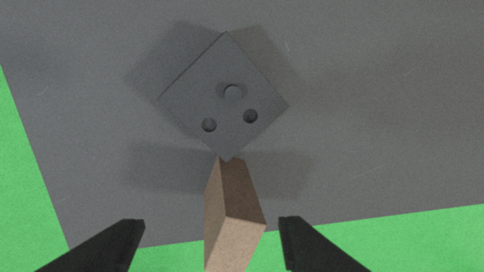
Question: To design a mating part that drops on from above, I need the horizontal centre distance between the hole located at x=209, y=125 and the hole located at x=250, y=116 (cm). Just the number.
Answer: 3.4

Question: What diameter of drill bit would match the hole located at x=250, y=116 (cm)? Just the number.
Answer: 1.2

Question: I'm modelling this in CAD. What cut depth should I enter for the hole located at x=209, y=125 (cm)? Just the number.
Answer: 0.5

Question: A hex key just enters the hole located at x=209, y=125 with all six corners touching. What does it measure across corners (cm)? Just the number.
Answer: 1.2

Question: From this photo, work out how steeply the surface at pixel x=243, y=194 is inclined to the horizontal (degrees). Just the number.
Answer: 90

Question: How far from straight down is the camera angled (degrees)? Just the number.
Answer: 22

